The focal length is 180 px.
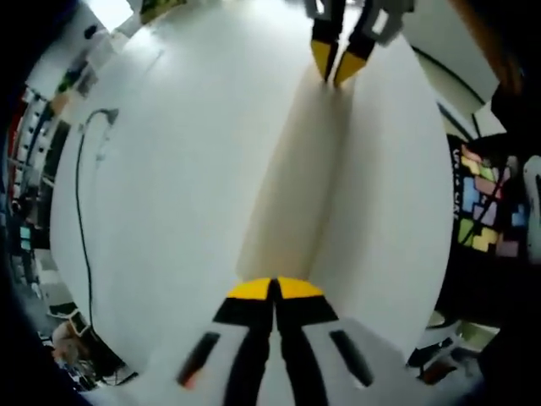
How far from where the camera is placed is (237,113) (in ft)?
0.595

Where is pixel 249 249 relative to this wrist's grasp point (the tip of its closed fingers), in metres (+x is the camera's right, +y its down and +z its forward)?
(-0.021, -0.005, 0.029)

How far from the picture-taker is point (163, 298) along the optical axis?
15.6 cm

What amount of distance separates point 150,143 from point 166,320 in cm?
23.5

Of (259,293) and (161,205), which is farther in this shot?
(161,205)

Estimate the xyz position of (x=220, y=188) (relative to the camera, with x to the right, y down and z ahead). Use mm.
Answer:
(-55, -11, 169)

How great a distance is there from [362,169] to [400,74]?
203 millimetres

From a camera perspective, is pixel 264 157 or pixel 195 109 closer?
pixel 264 157

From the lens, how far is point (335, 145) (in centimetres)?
16.1

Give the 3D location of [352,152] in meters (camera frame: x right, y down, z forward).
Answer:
(0.077, -0.047, 0.161)

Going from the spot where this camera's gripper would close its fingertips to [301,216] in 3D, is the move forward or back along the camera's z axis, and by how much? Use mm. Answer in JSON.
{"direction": "forward", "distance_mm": 29}

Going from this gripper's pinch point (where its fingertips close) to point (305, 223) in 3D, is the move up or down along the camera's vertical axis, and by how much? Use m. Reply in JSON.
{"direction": "up", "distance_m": 0.029}

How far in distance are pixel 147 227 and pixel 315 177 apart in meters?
0.200

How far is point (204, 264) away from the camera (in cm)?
15.8

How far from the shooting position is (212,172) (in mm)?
172

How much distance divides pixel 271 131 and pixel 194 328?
9.33 inches

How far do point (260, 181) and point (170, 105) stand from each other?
0.619 feet

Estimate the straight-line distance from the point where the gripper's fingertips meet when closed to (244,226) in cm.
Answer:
5.1

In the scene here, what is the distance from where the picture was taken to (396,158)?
0.510 feet

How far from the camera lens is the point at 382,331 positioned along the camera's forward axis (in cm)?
12.6

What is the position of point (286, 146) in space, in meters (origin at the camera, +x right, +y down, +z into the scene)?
(0.011, -0.050, 0.165)

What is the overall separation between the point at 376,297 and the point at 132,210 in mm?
307

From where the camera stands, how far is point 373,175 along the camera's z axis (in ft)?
0.510

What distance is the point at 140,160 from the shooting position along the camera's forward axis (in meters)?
0.189

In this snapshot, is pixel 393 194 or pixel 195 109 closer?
pixel 393 194
